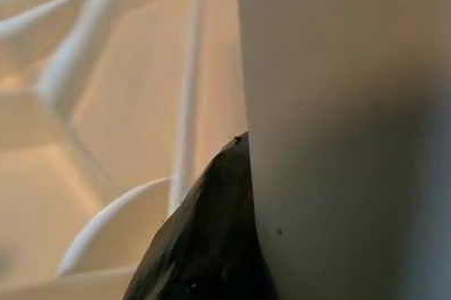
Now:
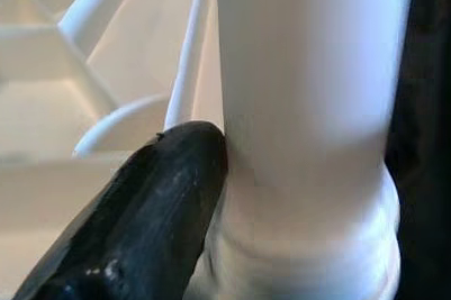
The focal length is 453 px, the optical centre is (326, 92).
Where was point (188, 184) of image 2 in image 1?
on the gripper
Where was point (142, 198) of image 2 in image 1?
on the gripper
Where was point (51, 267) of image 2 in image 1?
on the gripper
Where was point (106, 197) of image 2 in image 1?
on the gripper
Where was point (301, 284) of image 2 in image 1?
out of view
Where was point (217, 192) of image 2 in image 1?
on the gripper
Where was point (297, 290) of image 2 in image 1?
out of view
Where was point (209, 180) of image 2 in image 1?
on the gripper
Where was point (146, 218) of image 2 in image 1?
on the gripper
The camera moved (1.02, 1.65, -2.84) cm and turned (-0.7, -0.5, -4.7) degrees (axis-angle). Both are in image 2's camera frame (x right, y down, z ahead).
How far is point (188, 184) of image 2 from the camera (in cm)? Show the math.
Same point in image 1: it moves with the camera, so can't triangulate
Estimated depth ≈ 7.6 cm
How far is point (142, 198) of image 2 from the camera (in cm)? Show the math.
Same point in image 1: it moves with the camera, so can't triangulate
Estimated depth ≈ 6.7 cm
